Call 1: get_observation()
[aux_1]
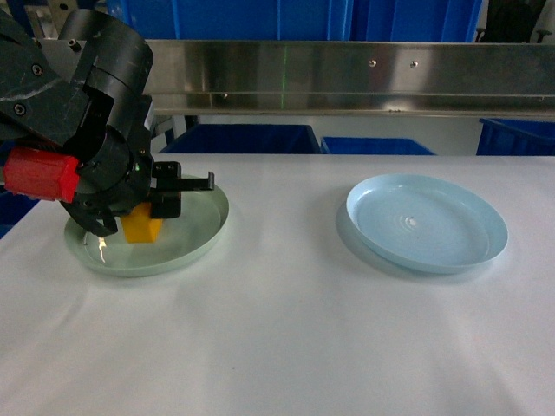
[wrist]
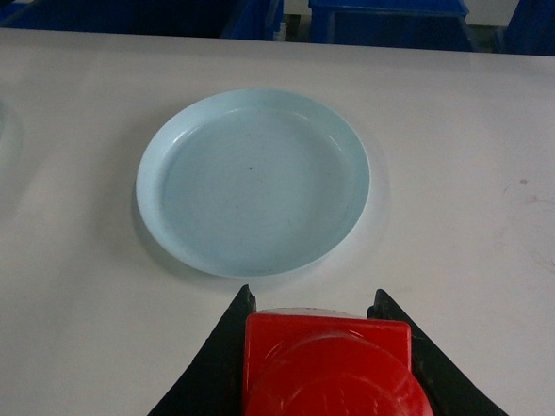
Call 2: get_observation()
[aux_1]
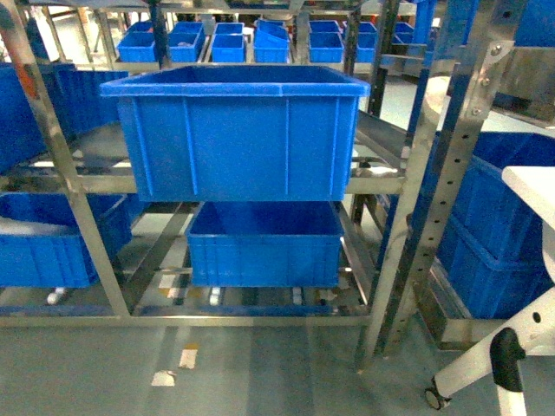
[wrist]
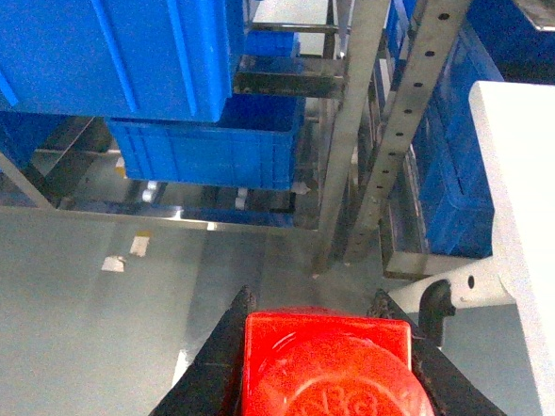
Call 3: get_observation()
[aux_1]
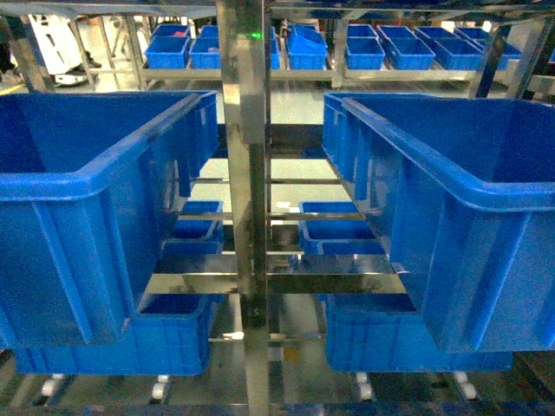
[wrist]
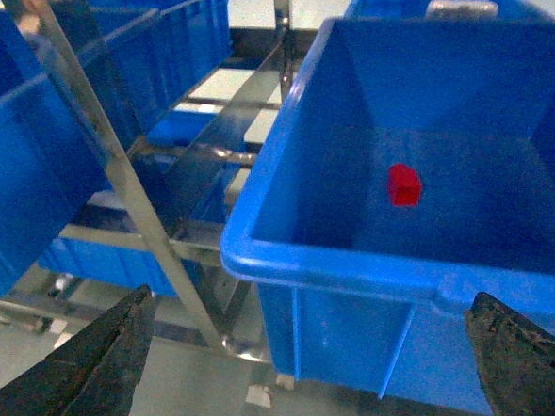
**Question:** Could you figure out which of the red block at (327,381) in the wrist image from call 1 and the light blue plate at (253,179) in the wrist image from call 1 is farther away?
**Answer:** light blue plate

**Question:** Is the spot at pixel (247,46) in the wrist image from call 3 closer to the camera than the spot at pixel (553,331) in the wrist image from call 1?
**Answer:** No

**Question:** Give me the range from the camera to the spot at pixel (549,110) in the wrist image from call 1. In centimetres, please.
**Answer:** 35.9

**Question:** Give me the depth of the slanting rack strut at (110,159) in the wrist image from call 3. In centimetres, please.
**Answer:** 36.2

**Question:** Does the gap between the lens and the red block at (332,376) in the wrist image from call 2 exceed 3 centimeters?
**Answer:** Yes

